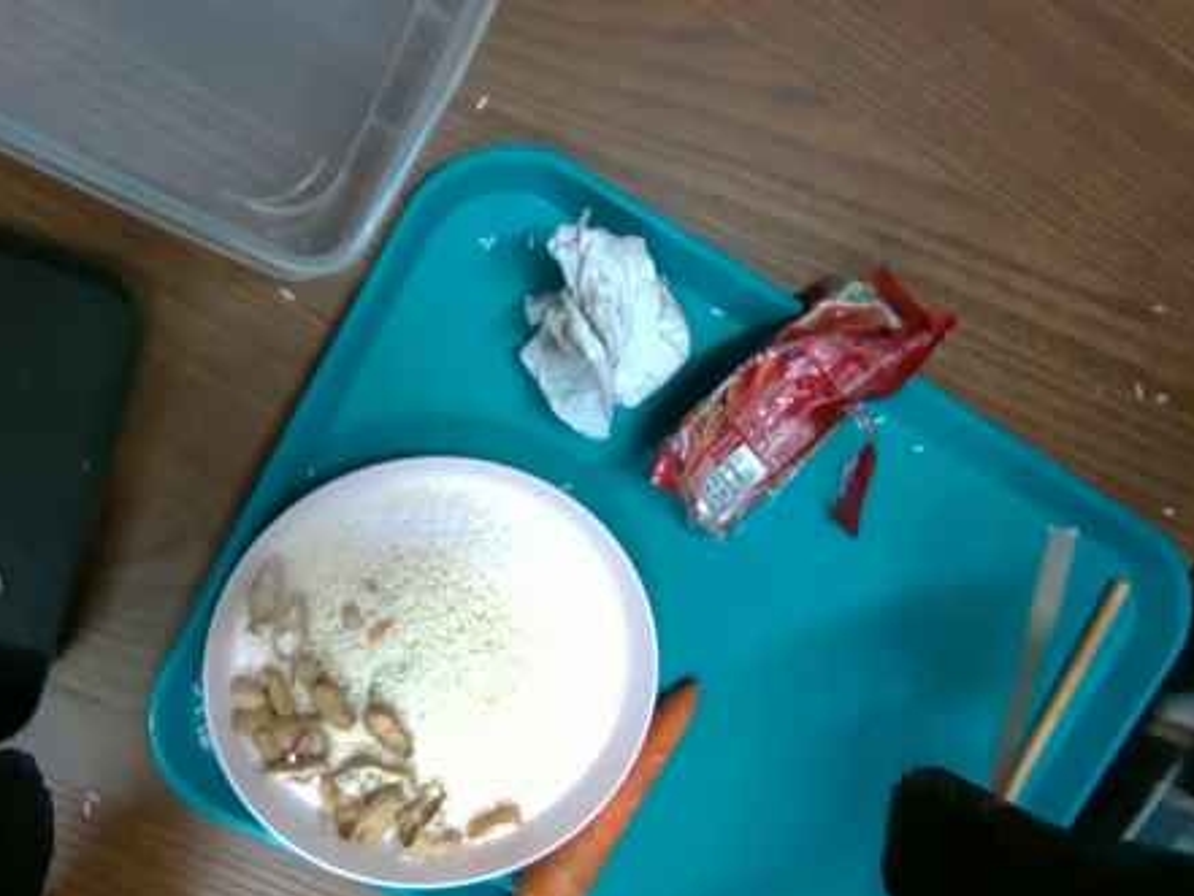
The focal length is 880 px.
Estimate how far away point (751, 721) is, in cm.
40.2
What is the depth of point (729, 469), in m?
0.364
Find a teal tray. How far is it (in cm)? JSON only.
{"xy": [843, 637], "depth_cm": 40.1}
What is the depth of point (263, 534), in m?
0.345
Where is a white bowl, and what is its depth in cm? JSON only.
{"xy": [586, 572], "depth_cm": 36.8}
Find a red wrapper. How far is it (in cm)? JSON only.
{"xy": [851, 350], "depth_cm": 35.1}
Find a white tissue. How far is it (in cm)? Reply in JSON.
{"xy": [610, 347], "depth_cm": 32.6}
